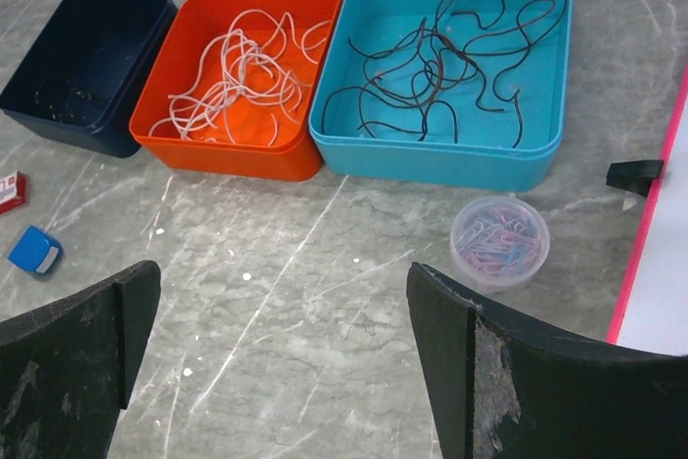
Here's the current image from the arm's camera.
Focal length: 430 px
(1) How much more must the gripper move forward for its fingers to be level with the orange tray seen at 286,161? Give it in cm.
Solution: 19.3 centimetres
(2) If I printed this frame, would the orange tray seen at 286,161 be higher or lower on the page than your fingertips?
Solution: higher
